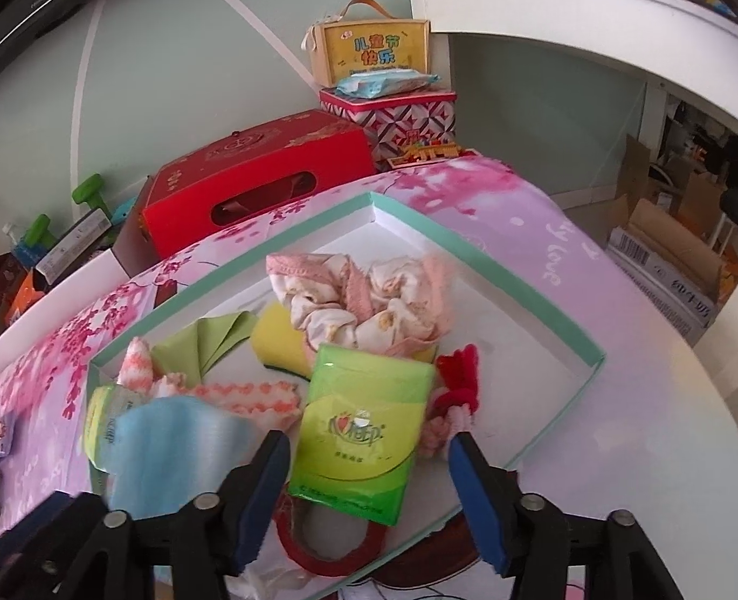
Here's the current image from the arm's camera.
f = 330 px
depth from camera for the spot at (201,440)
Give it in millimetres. 126 mm
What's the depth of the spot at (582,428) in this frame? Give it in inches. 5.8 in
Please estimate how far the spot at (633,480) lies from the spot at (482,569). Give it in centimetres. 10.0 cm
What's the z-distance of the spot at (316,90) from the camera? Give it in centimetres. 58.5 cm
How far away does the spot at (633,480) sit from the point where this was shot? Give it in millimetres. 119 mm
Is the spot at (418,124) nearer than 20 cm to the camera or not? no
